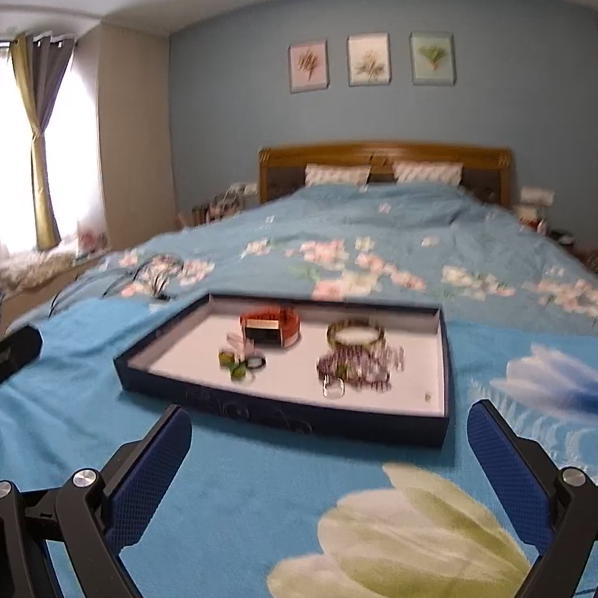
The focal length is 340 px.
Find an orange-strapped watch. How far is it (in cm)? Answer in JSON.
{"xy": [274, 325], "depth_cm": 35.4}
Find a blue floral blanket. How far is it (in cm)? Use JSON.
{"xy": [277, 538], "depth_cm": 16.1}
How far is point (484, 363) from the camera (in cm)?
31.0
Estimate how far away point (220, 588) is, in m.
0.128
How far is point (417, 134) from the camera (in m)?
2.055
